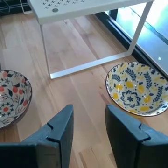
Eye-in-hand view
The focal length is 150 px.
> The yellow bowl @ (138, 88) — how far ahead of the fingertips along the approach axis? A rough figure will do.
203 millimeters.
> What's the sideways correction so the jaws line up with the yellow bowl @ (138, 88)? A rough figure will do.
121 millimeters to the right.
